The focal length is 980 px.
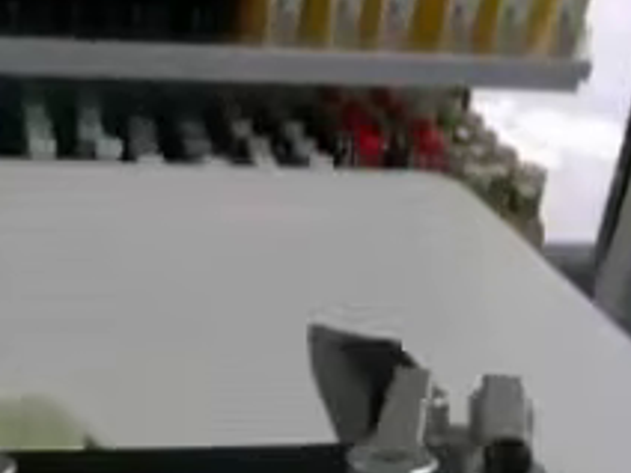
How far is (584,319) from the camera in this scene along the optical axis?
0.558 metres

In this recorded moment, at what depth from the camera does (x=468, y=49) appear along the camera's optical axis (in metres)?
1.292

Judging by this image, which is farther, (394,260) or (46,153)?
(46,153)

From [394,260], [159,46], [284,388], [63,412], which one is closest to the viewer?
[63,412]

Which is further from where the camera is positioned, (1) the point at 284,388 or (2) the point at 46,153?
(2) the point at 46,153

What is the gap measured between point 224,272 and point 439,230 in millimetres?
158

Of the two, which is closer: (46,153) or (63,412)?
(63,412)

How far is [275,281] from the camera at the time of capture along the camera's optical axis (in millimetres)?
535

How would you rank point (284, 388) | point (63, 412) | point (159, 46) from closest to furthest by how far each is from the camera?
point (63, 412)
point (284, 388)
point (159, 46)

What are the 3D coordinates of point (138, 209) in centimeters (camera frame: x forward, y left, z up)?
(58.0, 10.6, 1.6)

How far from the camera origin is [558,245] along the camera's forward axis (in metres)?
2.092

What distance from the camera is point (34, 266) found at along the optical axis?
1.638 ft

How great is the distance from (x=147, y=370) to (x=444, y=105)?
3.721ft

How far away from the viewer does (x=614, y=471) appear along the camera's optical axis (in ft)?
1.449

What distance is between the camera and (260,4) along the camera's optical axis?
1186 millimetres

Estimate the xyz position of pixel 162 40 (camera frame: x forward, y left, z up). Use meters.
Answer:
(1.152, 0.183, 0.234)

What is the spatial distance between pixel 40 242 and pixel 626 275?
2.930 feet

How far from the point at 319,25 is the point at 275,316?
778mm

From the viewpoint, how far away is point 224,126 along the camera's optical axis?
4.530 ft

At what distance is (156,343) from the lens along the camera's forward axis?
460 millimetres

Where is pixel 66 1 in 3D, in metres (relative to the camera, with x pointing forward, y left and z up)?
(1.120, 0.293, 0.278)

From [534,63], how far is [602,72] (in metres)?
0.707

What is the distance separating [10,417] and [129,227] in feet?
0.662
